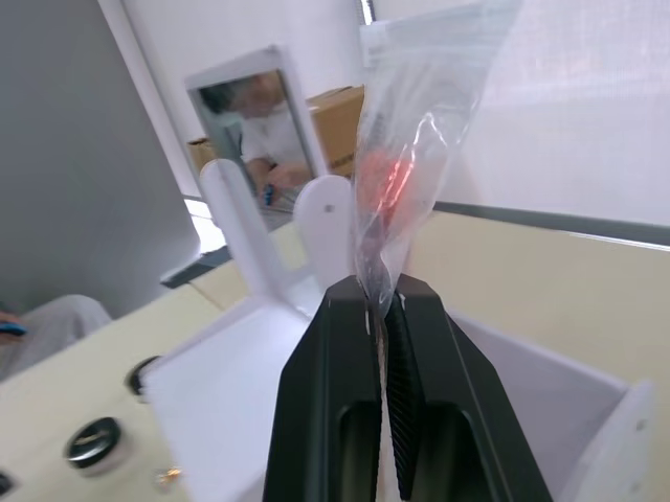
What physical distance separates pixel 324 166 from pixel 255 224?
16.1 cm

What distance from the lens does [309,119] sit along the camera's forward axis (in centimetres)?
20.1

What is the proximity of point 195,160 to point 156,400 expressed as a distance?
46.2cm

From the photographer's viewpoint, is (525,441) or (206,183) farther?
(206,183)

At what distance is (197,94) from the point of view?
295 millimetres

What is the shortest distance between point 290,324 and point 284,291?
0.044 metres

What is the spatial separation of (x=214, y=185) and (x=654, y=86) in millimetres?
547

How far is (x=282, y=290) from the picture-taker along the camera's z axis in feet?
1.233

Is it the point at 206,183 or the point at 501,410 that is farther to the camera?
the point at 206,183

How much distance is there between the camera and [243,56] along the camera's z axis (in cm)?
20.5

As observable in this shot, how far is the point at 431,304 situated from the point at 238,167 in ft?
0.884

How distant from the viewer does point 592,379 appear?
0.185m

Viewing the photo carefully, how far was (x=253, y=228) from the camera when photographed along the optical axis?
354mm

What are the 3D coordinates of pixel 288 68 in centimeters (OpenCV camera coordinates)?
(-2.4, -8.2, 19.1)

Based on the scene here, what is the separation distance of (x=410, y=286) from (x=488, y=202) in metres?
0.738

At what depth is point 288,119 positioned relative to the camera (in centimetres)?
19.9

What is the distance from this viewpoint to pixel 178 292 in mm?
739

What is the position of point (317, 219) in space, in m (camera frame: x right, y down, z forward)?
(-0.011, -0.013, 0.204)

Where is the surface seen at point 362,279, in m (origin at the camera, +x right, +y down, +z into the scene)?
(0.005, 0.007, 0.081)

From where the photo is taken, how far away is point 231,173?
33.0 centimetres
